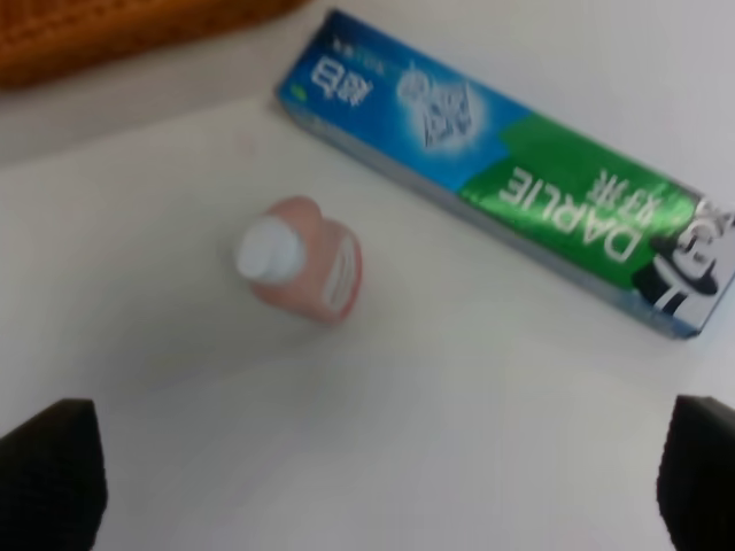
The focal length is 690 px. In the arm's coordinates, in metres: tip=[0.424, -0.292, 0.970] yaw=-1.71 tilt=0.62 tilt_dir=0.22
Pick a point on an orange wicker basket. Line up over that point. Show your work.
Orange wicker basket: pixel (52, 39)
Where the gripper would land: (490, 426)
Offset right in the image ~ -0.193 m
Offset up in the image ~ 0.183 m
Image right, in the arm's axes = (cos(yaw), sin(yaw)) = (cos(-1.71), sin(-1.71)) = (-0.139, -0.990)
Image up, in the arm's axes = (-sin(yaw), cos(yaw)) = (0.990, -0.139)
Move = offset right * image right + offset up * image up = -0.193 * (-0.139, -0.990) + 0.183 * (0.990, -0.139) = (0.208, 0.166) m
New position = tip + move = (0.424, -0.292) + (0.208, 0.166) = (0.632, -0.126) m
Length of the move = sqrt(0.208**2 + 0.166**2) = 0.266 m
Already lined up (within 0.02 m)? 0.266 >= 0.02, so no
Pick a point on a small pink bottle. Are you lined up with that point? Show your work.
Small pink bottle: pixel (300, 258)
Where the gripper would land: (490, 426)
Offset right in the image ~ -0.068 m
Offset up in the image ~ 0.070 m
Image right, in the arm's axes = (cos(yaw), sin(yaw)) = (cos(-1.71), sin(-1.71)) = (-0.139, -0.990)
Image up, in the arm's axes = (-sin(yaw), cos(yaw)) = (0.990, -0.139)
Move = offset right * image right + offset up * image up = -0.068 * (-0.139, -0.990) + 0.070 * (0.990, -0.139) = (0.079, 0.058) m
New position = tip + move = (0.424, -0.292) + (0.079, 0.058) = (0.503, -0.234) m
Length of the move = sqrt(0.079**2 + 0.058**2) = 0.098 m
Lined up (within 0.02 m)? 0.098 >= 0.02, so no
